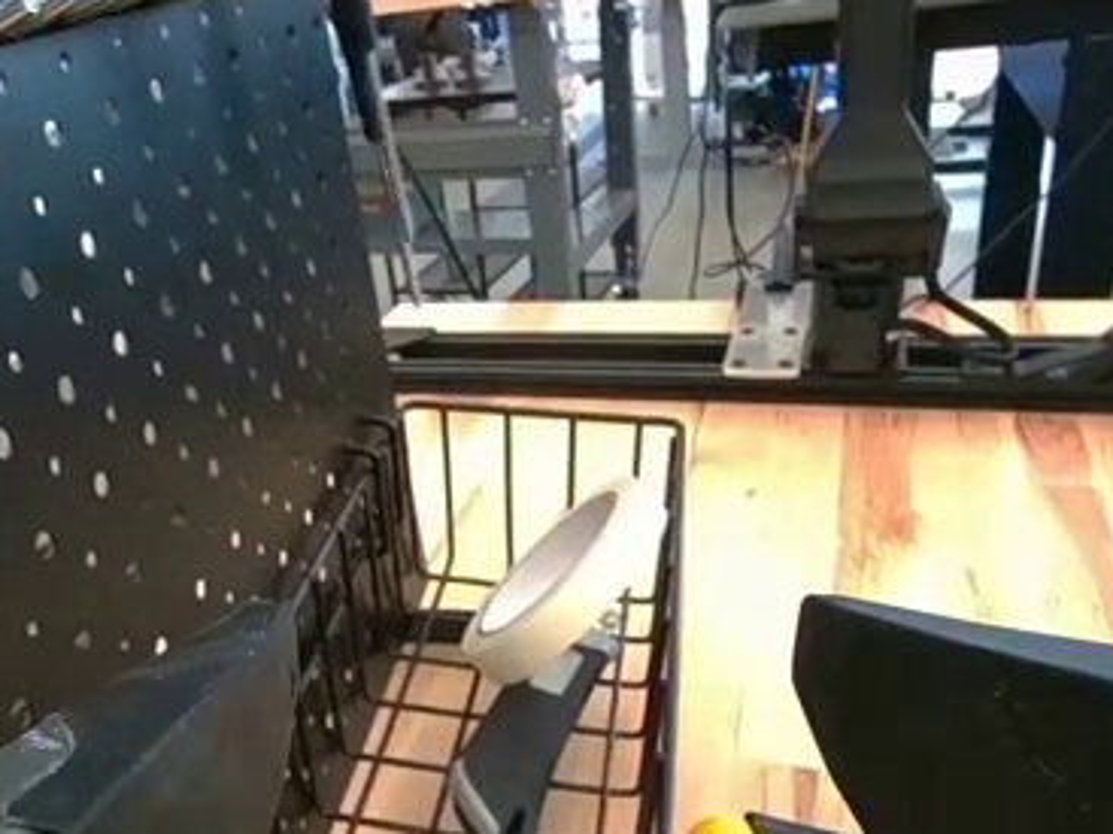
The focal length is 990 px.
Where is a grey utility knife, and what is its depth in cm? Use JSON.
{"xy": [520, 771], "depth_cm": 35.2}
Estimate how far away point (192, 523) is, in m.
0.276
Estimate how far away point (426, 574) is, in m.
0.500
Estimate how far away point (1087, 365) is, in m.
0.593
